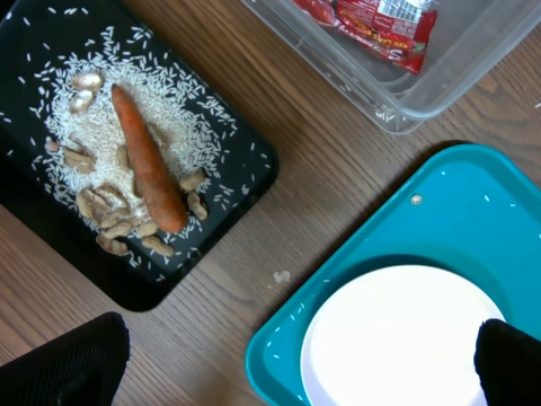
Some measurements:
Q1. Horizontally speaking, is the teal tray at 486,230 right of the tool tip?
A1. Yes.

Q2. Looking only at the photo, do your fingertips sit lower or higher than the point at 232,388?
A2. The fingertips are higher in the photo.

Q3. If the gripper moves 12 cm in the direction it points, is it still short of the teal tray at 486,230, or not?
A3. Yes.

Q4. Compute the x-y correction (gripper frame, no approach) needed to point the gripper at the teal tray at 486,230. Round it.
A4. To line the gripper up with the teal tray at 486,230 in its own frame, it should move 16 cm to the right and 9 cm down.

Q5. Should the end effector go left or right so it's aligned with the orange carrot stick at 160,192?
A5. The orange carrot stick at 160,192 lies to the gripper's left.

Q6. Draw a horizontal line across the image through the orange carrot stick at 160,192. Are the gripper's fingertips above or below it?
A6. The gripper's fingertips appear below the orange carrot stick at 160,192 in the image.

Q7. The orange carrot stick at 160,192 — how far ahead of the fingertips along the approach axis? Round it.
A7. Depth-wise, along the approach, the orange carrot stick at 160,192 lies in front of the fingers by 20 cm.

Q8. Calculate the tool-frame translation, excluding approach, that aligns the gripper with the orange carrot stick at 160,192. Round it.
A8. In gripper coordinates, pointing the fingers straight at the orange carrot stick at 160,192 calls for a shift of 12 cm to the left and 5 cm down.

